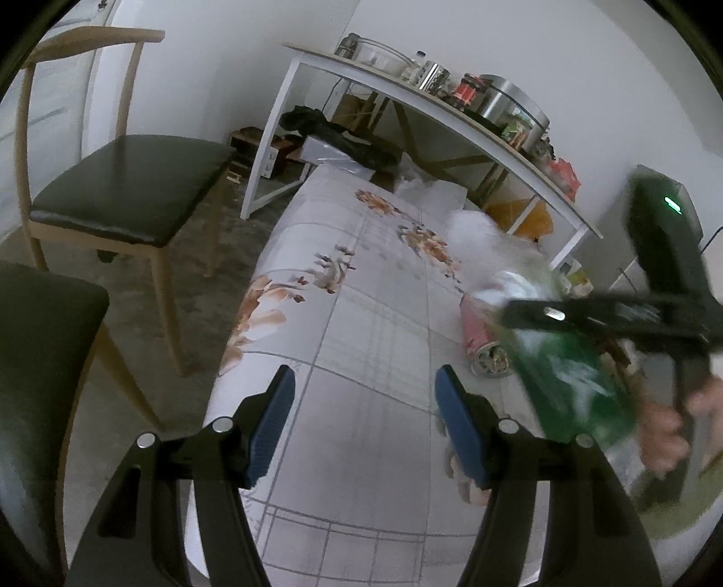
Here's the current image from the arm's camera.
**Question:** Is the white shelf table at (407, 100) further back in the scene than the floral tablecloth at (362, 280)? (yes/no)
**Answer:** yes

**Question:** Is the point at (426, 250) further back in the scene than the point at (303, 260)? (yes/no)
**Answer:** yes

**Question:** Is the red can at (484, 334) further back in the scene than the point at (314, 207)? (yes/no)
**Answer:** no

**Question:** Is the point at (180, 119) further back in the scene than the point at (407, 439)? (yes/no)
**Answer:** yes

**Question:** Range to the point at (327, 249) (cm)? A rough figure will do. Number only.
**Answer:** 30

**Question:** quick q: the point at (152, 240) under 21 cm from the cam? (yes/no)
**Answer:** no

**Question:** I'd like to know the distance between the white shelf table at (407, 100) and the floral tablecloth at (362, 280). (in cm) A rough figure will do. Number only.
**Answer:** 69

